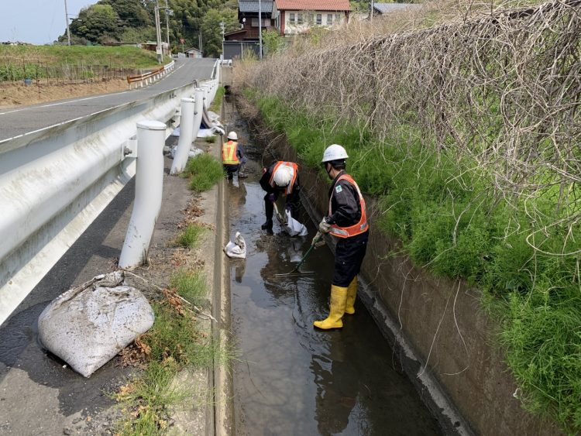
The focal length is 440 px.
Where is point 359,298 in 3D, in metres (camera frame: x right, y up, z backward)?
(0.89, -1.03, -5.62)

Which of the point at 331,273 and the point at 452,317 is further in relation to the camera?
the point at 331,273

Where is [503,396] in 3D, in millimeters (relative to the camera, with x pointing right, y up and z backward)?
(1358, -1139, -2799)

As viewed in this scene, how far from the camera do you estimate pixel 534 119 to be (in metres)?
3.32

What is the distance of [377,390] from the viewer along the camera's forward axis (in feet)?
13.2

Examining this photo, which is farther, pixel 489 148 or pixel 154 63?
pixel 154 63

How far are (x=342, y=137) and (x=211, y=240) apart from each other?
151 inches

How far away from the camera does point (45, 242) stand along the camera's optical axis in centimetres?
196

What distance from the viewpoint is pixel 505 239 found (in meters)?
3.17

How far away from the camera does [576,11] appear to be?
2977 mm

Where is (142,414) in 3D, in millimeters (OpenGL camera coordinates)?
(-715, -954, -2131)

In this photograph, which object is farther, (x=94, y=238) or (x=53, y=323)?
(x=94, y=238)

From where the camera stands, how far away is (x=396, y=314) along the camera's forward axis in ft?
15.2

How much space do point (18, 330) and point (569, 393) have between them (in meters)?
3.14

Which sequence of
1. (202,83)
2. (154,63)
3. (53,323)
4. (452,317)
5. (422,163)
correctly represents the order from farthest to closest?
(154,63), (202,83), (422,163), (452,317), (53,323)

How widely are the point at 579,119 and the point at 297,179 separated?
4440 millimetres

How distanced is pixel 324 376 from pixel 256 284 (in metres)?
1.99

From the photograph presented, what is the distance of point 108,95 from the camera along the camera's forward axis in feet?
82.5

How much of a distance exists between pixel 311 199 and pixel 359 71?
8.55 feet

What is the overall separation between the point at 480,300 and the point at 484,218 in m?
0.84

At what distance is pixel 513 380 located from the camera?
8.82ft

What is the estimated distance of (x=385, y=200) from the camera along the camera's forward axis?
5.02 m

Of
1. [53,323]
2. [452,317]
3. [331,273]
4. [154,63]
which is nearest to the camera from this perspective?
[53,323]
